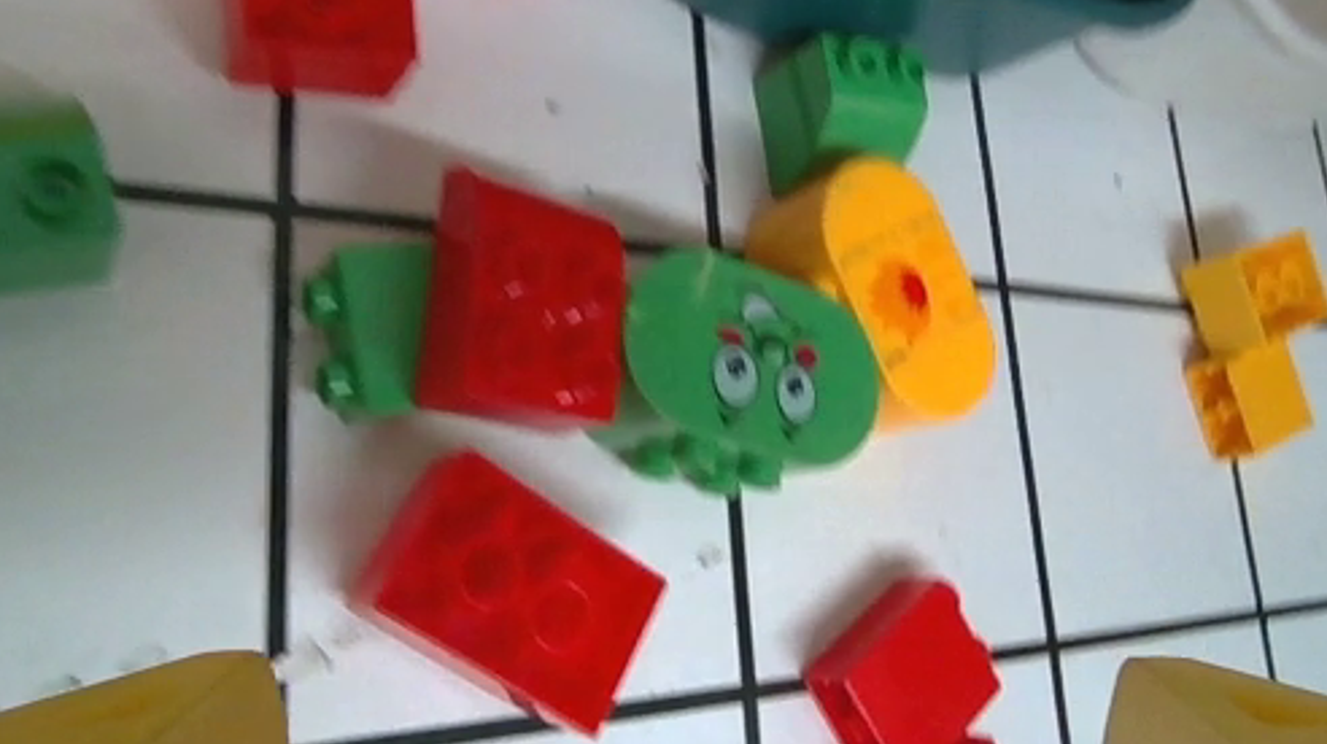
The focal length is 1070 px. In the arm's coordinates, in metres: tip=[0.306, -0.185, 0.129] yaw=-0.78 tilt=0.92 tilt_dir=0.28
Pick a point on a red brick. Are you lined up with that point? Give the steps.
Red brick: pixel (513, 591)
Where the gripper would land if lowered straight down: (327, 678)
Gap right in the image ≈ 0.025 m
Gap up in the image ≈ 0.015 m
Image right, in the arm's axes = (cos(yaw), sin(yaw)) = (cos(-0.78), sin(-0.78)) = (0.711, -0.703)
Image up, in the arm's axes = (-sin(yaw), cos(yaw)) = (0.703, 0.711)
Move = gap right × image right + gap up × image up = 0.025 × (0.711, -0.703) + 0.015 × (0.703, 0.711) = (0.028, -0.007) m
Target = tip + move = (0.306, -0.185) + (0.028, -0.007) = (0.334, -0.192) m
Distance to move = √(0.028² + (-0.007)²) = 0.029 m
Lined up (within 0.02 m)? 0.029 ≥ 0.02, so no
